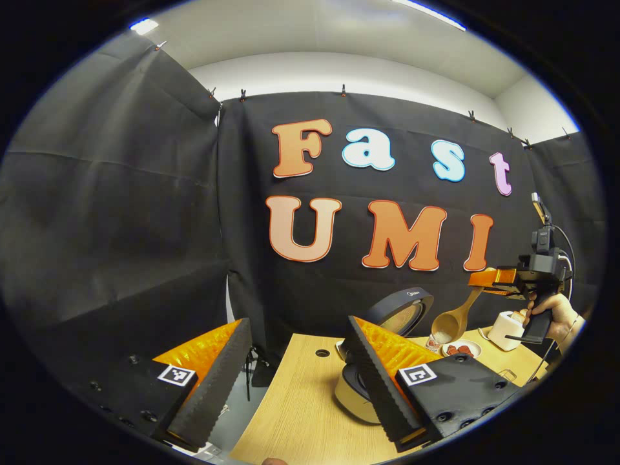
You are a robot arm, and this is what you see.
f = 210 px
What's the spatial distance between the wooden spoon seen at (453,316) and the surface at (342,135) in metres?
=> 0.858
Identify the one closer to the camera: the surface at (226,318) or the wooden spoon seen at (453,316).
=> wooden spoon seen at (453,316)
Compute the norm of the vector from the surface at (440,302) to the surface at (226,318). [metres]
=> 1.057
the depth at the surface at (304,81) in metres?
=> 0.839
